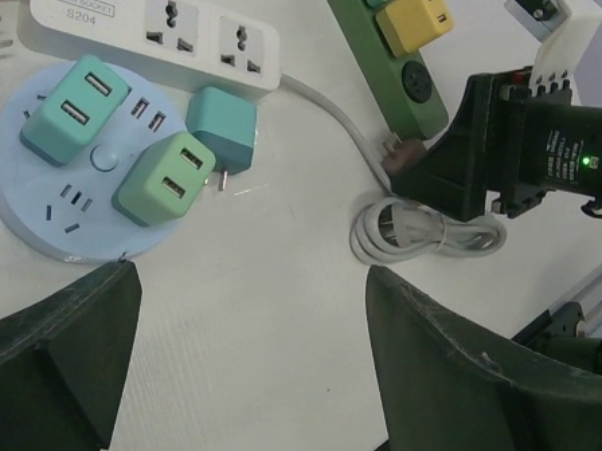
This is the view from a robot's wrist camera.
- To bring the yellow plug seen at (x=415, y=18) over to the green power strip, does the robot need to move it down or up in the image?
- Down
- which way from the green power strip are the jaws in the image, right or left?
- Left
- Determine whether the yellow plug lies to the right or left of the gripper in image coordinates.
- Right
